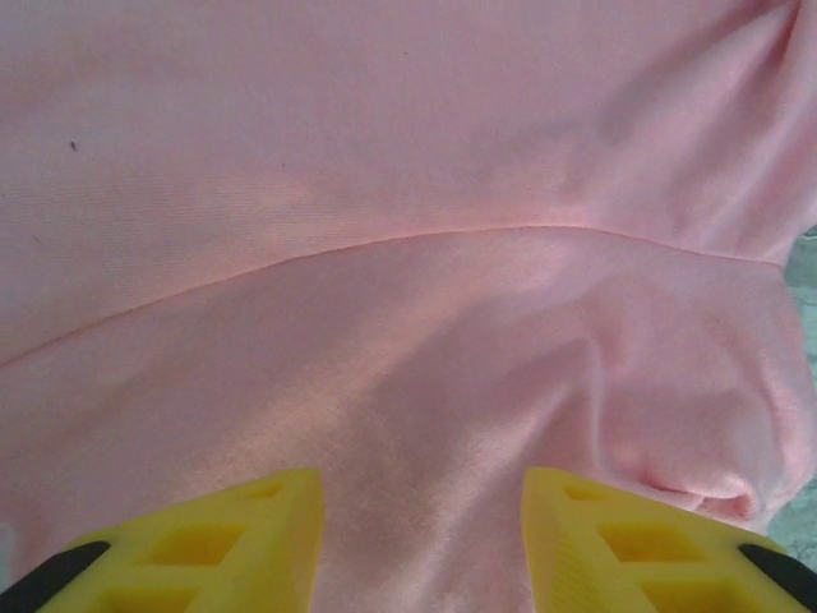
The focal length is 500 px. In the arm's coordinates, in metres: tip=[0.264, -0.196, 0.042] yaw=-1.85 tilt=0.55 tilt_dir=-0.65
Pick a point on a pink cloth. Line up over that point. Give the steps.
Pink cloth: pixel (421, 249)
Spot straight below the gripper: (396, 459)
Offset right in the picture ≈ 0.006 m
Offset up in the picture ≈ 0.051 m
Picture right, in the arm's axes = (cos(yaw), sin(yaw)) = (cos(-1.85), sin(-1.85)) = (-0.276, -0.961)
Picture up, in the arm's axes = (-sin(yaw), cos(yaw)) = (0.961, -0.276)
Move = offset right × picture right + offset up × picture up = 0.006 × (-0.276, -0.961) + 0.051 × (0.961, -0.276) = (0.047, -0.020) m
Goal = tip + move = (0.264, -0.196) + (0.047, -0.020) = (0.311, -0.216) m
Distance to move = √(0.047² + (-0.020)²) = 0.051 m
Lined up before the move (within 0.02 m)? 0.051 ≥ 0.02, so no
